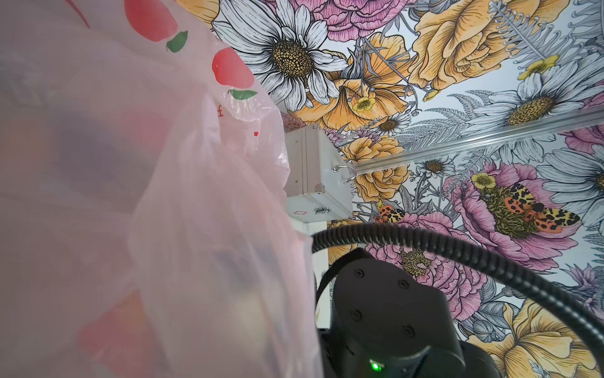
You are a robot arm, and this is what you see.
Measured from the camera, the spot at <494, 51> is 49.5 centimeters away.
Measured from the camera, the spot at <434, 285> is 70.0 centimeters away.
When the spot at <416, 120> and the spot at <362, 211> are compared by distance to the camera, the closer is the spot at <416, 120>.
